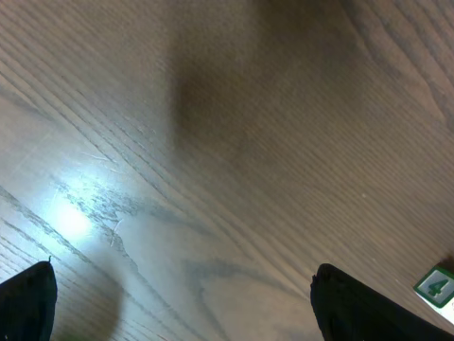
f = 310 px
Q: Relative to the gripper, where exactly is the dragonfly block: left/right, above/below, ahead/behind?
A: 0.210 metres right, then 0.122 metres down, then 0.102 metres forward
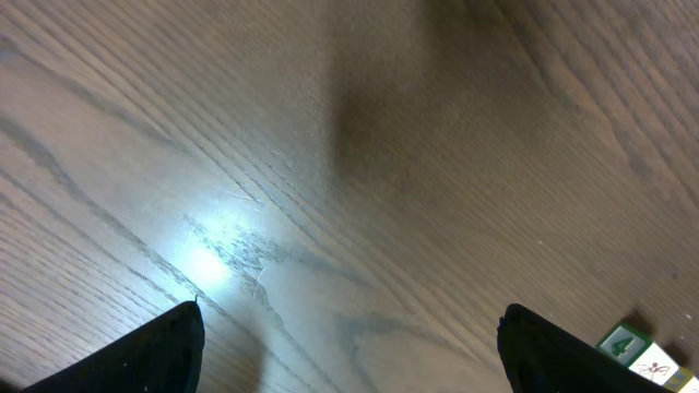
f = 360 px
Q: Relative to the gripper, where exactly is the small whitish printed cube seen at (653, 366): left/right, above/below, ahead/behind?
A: 0.212 metres right, then 0.142 metres down, then 0.099 metres forward
